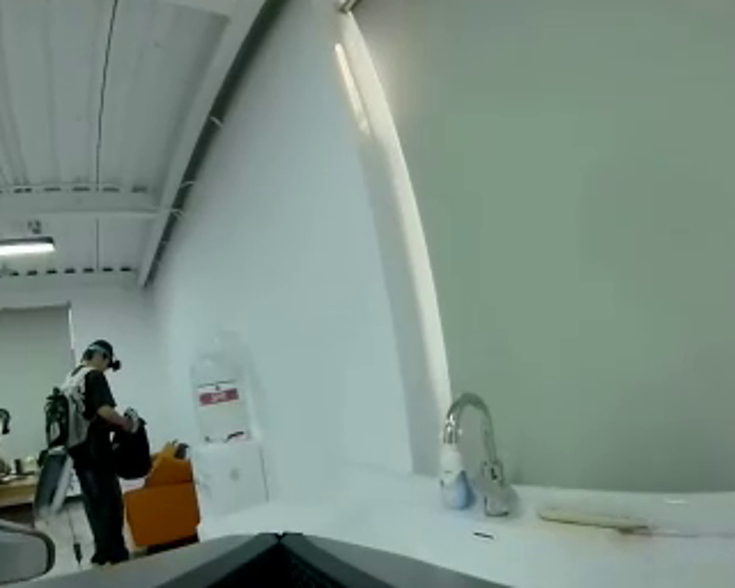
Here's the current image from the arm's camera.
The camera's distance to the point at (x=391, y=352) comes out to 927 mm.
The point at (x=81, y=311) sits 3283 mm from the camera.
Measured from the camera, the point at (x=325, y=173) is 1182 mm away.
